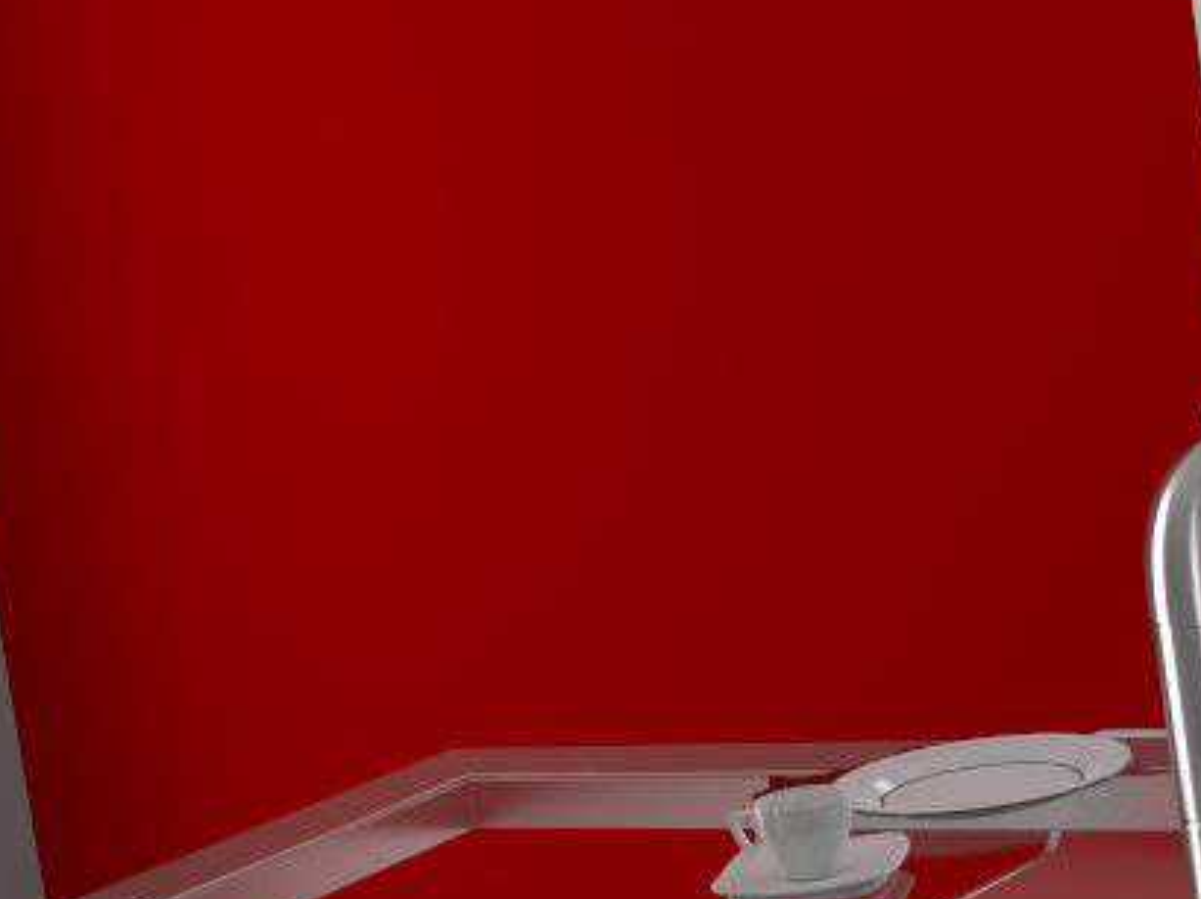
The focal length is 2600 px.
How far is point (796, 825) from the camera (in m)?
1.619
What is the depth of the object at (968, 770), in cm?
181.4
